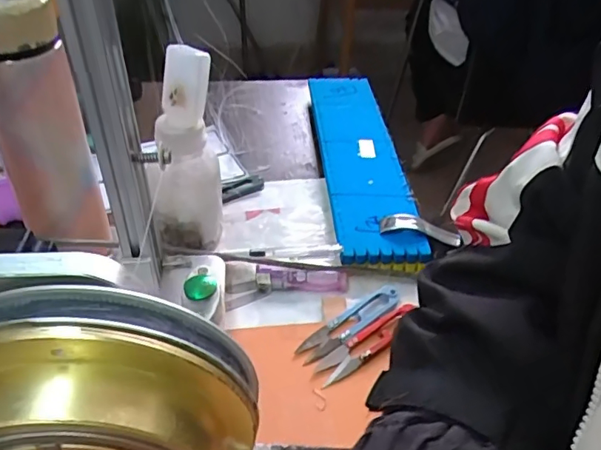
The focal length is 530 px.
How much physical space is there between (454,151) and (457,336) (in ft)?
4.551

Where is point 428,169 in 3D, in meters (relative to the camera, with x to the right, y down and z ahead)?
(0.392, -0.169, 1.615)

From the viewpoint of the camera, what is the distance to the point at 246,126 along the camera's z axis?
2.054 feet

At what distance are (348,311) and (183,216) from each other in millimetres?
158

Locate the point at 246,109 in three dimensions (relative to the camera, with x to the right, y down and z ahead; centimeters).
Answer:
(-6.7, -14.3, 65.1)

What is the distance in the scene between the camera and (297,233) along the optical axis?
504mm

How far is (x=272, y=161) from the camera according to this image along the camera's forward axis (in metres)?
0.590

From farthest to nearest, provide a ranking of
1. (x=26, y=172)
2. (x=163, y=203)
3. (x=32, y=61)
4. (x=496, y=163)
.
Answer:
(x=496, y=163)
(x=163, y=203)
(x=26, y=172)
(x=32, y=61)

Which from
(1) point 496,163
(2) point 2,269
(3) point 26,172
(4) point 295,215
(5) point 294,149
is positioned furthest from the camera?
(1) point 496,163

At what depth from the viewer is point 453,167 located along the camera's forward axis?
4.891ft

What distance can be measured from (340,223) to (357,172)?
0.086 metres

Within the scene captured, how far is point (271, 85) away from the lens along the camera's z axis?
2.342ft

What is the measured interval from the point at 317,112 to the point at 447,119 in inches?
42.57

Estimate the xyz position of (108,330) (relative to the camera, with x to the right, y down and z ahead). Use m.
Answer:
(-0.059, 0.032, 0.160)

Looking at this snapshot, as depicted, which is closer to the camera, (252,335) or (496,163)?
(252,335)

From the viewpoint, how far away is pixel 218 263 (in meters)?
0.451

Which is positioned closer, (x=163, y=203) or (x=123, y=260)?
(x=123, y=260)

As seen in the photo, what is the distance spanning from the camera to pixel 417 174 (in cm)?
162.7

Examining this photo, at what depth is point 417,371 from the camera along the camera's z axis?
0.260m

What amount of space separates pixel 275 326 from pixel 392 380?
0.165m

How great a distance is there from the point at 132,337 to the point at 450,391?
148 mm

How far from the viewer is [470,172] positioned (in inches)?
56.41

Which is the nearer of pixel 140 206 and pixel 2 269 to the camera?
pixel 2 269
